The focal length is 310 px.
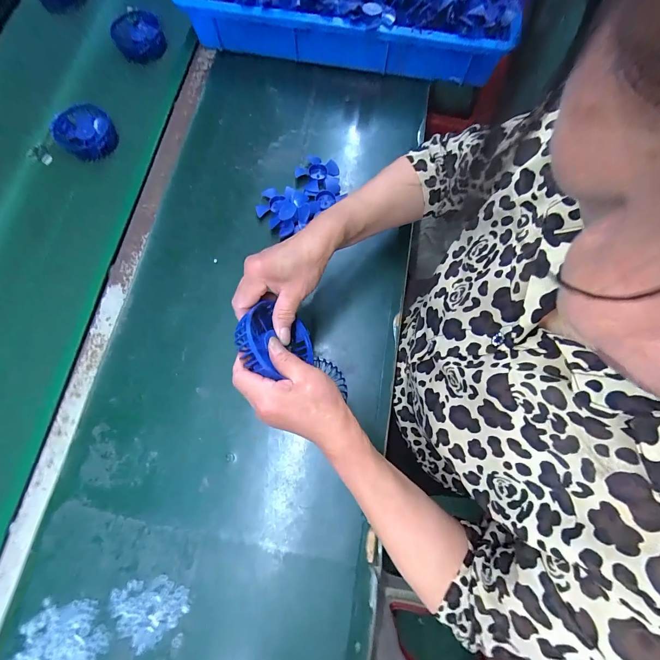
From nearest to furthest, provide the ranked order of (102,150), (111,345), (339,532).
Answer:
(339,532) → (111,345) → (102,150)

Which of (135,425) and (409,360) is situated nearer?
(409,360)

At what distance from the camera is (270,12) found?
0.50m

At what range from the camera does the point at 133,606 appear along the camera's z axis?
14.02 inches

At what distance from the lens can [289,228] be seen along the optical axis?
469 mm

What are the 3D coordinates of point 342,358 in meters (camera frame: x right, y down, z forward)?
(0.017, 0.040, 0.442)

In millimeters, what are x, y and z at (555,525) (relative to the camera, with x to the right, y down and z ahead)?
(151, 131, 210)

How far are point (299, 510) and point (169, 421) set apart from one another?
203mm

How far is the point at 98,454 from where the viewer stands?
403 mm

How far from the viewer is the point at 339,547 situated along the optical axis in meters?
0.38

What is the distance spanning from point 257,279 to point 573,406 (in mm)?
267

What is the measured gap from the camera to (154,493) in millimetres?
389

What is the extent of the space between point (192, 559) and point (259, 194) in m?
0.51

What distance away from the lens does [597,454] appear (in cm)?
19.3

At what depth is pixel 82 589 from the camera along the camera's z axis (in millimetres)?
360

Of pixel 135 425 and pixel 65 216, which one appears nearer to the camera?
pixel 135 425

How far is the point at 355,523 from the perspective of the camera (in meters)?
0.39

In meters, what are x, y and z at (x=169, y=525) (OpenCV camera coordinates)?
(-0.195, 0.238, 0.382)

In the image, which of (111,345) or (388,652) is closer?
(111,345)

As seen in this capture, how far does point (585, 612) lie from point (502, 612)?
0.250 feet

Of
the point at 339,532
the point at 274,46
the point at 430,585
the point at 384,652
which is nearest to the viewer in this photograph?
the point at 430,585

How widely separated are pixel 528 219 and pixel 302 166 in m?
0.37

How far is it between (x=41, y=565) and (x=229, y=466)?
0.23 meters
